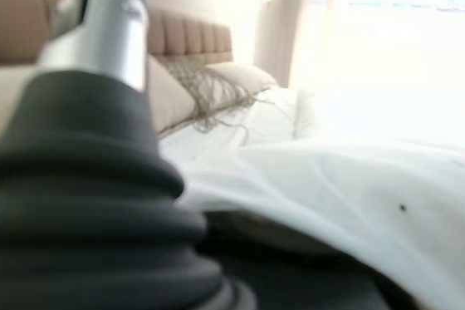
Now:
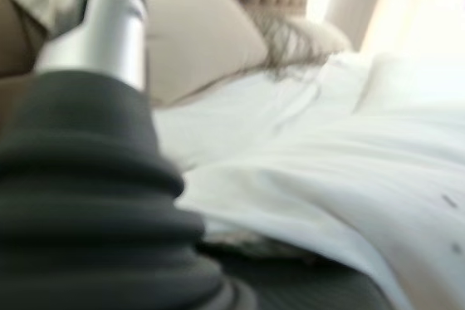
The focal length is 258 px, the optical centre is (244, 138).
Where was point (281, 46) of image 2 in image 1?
[208, 95]
